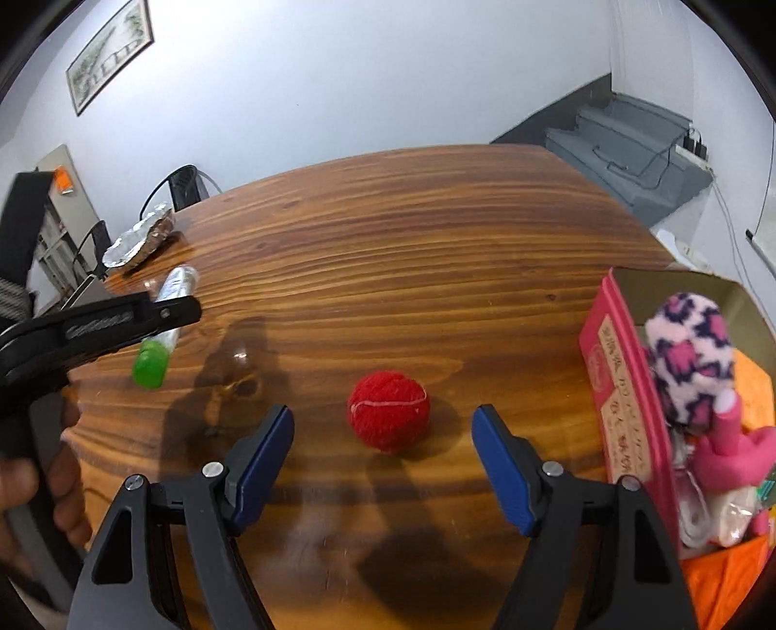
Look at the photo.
(1) Let me know the depth of the red box at pixel (626, 387).
Solution: 0.104m
(2) Estimate the camera's range to the red fuzzy ball at pixel (388, 417).
Solution: 0.128m
(3) For my lab report, what is the width of the red fuzzy ball at pixel (388, 417)?
Solution: 0.040m
